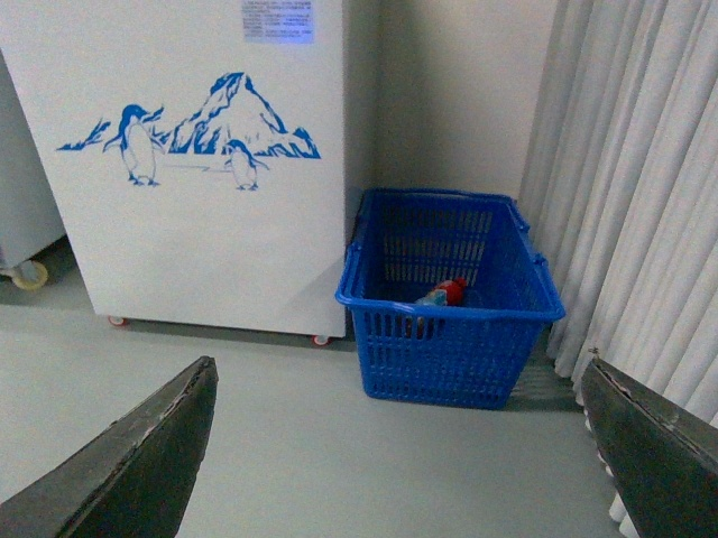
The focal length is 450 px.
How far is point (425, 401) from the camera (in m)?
0.817
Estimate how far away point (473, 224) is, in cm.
103.2
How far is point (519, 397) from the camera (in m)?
0.827
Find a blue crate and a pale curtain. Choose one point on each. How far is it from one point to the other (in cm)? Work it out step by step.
Blue crate: pixel (450, 348), depth ≈ 73.7 cm
Pale curtain: pixel (638, 167), depth ≈ 60.5 cm
Difference across the image ≈ 35.4 cm
Depth difference = 73.7 - 60.5 = 13.2 cm
Total distance = sqrt(difference across the image^2 + depth difference^2) = sqrt(35.4^2 + 13.2^2) = 37.8 cm
